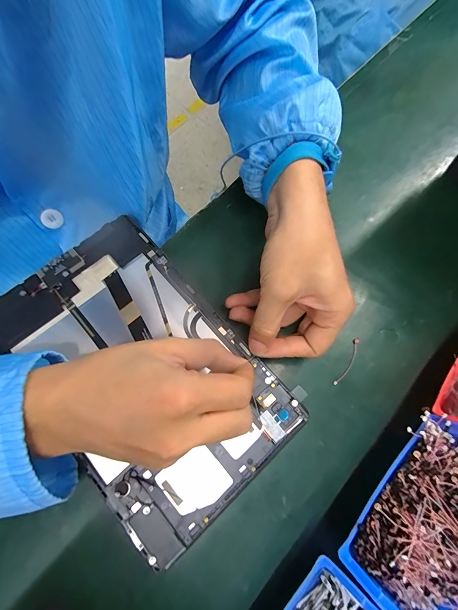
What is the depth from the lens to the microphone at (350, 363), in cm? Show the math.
Opposite edges: (358, 338), (335, 386)
Actual size parallel to the image plane: about 4.9 cm
Size in pixels = sqrt((358 - 335)^2 + (386 - 338)^2) = 53 px
Focal length: about 300 px
Depth = focal length * actual size / size in pixels = 300 * 4.9 / 53 = 27.7 cm
